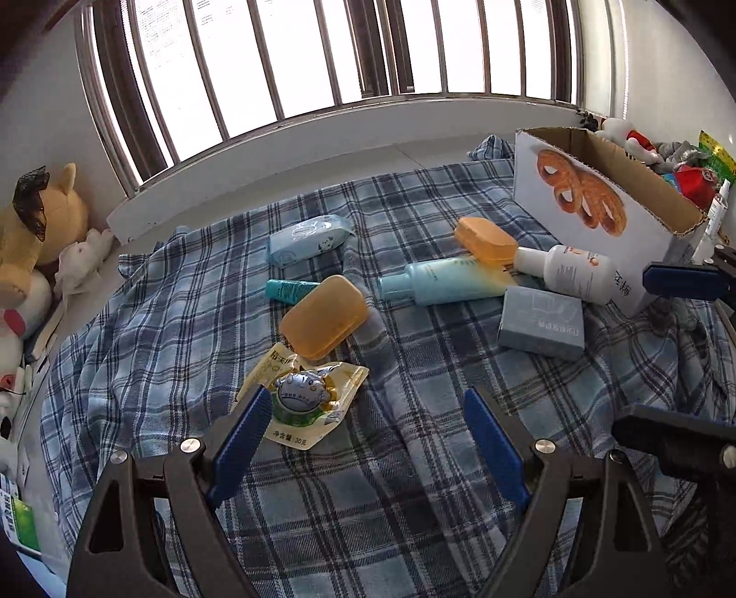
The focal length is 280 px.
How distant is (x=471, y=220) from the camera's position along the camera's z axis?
241 mm

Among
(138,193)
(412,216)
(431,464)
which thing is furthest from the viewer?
(138,193)

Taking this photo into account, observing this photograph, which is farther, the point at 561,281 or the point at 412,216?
the point at 412,216

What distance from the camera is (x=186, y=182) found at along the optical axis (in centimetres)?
43.4

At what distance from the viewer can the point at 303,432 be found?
0.138 metres

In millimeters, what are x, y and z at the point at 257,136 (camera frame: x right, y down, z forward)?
(-208, -328, 429)

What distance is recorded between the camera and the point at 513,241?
21.5 centimetres

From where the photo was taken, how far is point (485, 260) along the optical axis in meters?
0.217

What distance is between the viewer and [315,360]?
0.626 ft

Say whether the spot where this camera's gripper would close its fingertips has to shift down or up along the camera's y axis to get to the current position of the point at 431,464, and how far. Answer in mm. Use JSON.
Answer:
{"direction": "down", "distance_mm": 43}

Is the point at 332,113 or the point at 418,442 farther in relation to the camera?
the point at 332,113

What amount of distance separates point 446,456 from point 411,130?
56.5 centimetres

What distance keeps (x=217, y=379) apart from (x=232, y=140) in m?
0.488

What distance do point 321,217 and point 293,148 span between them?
286mm

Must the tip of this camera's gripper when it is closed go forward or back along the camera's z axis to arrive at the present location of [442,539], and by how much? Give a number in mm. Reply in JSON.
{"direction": "back", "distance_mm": 28}

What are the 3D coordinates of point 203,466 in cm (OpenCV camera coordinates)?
(-4.7, 4.5, 6.2)

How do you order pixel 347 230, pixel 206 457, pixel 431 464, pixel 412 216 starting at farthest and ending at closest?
pixel 412 216
pixel 347 230
pixel 431 464
pixel 206 457

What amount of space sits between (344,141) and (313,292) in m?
0.413

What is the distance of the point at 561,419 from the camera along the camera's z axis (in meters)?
0.137

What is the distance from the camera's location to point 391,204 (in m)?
0.322

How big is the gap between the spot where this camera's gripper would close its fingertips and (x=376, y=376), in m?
0.045

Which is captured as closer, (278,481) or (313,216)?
(278,481)

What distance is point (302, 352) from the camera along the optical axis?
0.186 meters

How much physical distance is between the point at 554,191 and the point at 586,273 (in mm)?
108

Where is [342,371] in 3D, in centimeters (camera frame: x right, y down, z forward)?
(-1.5, 3.7, 16.9)

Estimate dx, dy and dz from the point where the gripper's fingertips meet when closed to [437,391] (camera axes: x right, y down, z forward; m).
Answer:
(0.043, 0.015, 0.037)

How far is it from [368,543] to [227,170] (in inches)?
23.07
